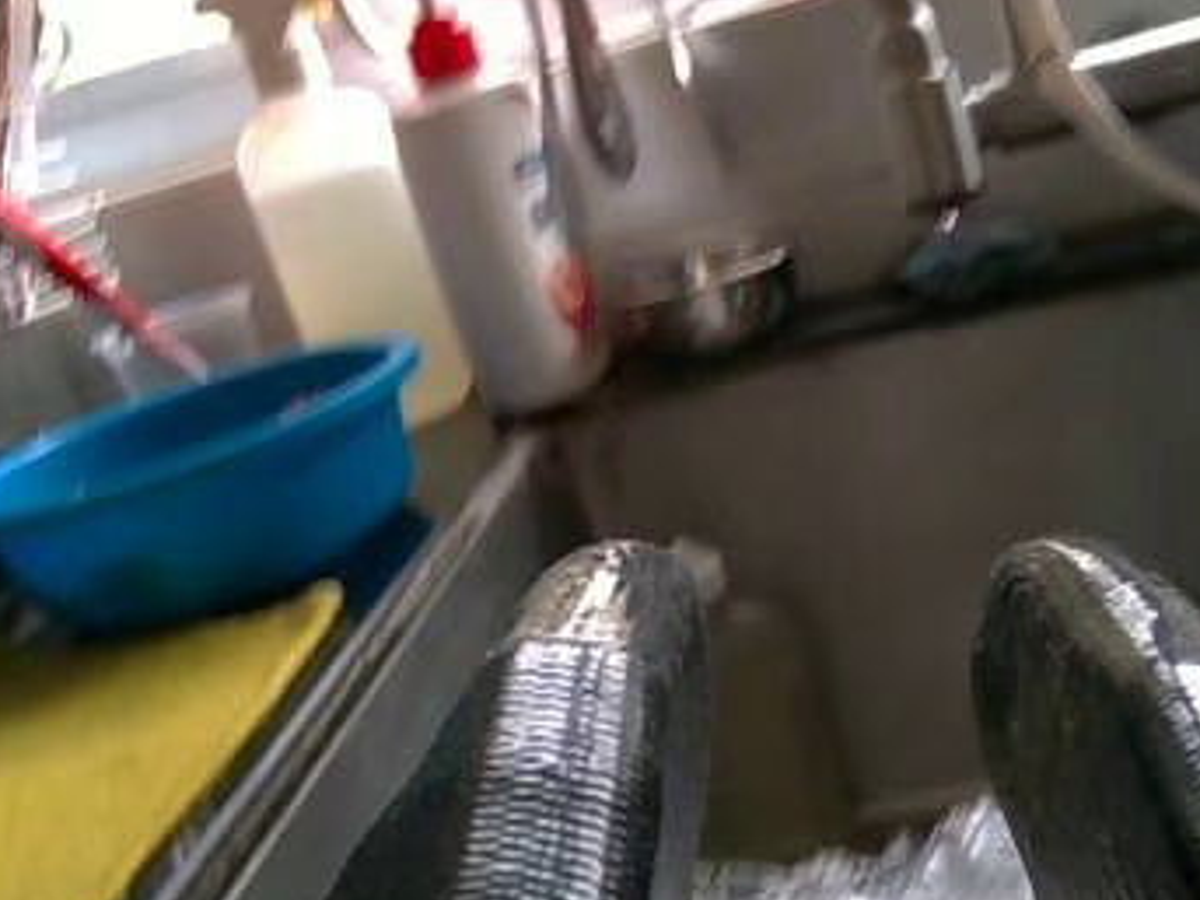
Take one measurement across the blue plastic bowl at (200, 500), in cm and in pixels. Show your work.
Real size: about 13.4 cm
Edge pixels: (1, 563), (405, 436)
Size in pixels = sqrt((405 - 1)^2 + (563 - 436)^2) = 423 px
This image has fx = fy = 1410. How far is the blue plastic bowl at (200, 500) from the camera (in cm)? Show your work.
Distance = focal length * real size / size in pixels = 1410 * 13.4 / 423 = 44.7 cm
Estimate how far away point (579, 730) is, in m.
0.071
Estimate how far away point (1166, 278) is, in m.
0.562
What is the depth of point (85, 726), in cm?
40.1
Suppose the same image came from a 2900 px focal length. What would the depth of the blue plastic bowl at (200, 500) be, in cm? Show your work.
Distance = focal length * real size / size in pixels = 2900 * 13.4 / 423 = 91.9 cm
